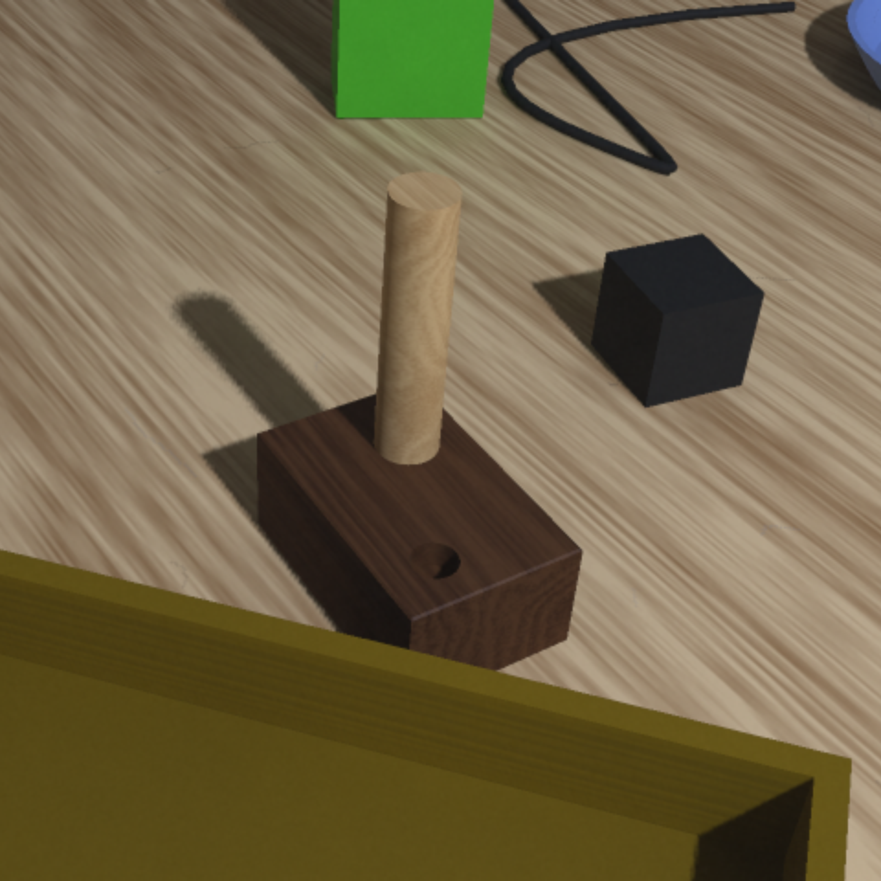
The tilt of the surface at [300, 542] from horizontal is 90°.
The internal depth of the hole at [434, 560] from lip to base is 0.6 centimetres.
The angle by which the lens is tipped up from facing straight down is 50°.
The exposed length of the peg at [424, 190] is 6.4 centimetres.
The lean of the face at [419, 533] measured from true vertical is 90°.
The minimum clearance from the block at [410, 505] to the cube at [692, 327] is 6.6 centimetres.
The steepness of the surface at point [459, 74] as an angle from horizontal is 90°.
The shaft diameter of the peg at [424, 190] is 1.4 centimetres.
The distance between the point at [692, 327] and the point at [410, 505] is 10.4 centimetres.
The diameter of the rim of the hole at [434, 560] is 1.0 centimetres.
